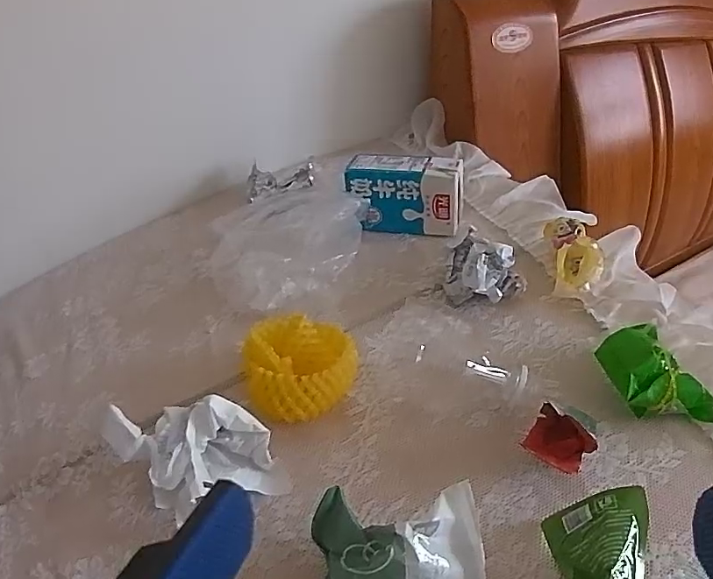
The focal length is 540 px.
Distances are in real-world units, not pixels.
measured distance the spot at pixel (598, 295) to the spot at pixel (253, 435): 11.6 in
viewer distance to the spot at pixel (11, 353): 18.7 in
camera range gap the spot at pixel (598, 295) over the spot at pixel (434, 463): 3.4 in
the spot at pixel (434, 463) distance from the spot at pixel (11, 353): 17.2 in
